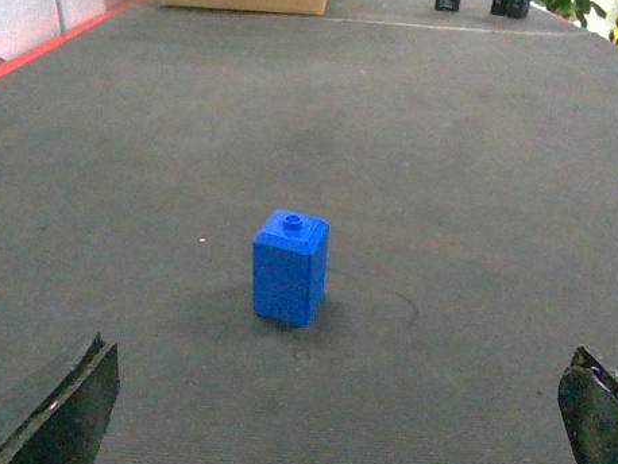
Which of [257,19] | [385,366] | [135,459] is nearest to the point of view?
[135,459]

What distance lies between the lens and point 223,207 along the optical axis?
0.55 meters

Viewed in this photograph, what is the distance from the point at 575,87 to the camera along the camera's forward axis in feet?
3.26

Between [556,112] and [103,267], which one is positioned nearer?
[103,267]

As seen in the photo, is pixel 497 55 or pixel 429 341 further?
pixel 497 55

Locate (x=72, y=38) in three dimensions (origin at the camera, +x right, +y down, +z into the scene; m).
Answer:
(-0.496, -0.406, 1.113)

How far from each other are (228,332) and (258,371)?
4.3 cm

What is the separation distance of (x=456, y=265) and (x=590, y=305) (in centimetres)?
10.9

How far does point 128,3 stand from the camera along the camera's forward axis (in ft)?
4.90

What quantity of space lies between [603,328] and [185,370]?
315 mm

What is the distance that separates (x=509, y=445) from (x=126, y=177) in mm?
455

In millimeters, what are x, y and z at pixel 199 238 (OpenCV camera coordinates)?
(-101, 6, 495)

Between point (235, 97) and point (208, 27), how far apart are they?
1.667 ft

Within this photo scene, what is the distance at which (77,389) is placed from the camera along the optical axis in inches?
3.34

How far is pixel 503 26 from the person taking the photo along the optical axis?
1457 mm

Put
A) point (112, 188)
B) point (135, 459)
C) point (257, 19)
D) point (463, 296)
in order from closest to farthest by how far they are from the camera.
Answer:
point (135, 459), point (463, 296), point (112, 188), point (257, 19)

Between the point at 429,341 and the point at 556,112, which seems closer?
the point at 429,341

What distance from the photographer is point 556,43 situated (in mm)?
1298

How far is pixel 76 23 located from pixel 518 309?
1192mm

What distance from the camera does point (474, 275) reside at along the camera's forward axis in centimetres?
46.9

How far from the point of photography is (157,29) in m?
1.23

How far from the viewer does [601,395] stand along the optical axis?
0.09 m

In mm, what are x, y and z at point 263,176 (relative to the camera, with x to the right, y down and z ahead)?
(-51, -63, 610)
